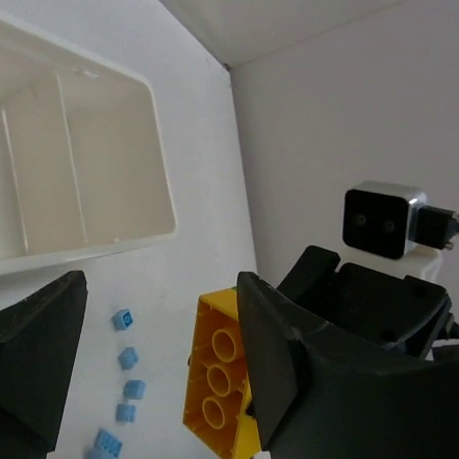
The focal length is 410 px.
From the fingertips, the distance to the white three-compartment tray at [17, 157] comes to 8.7 in.
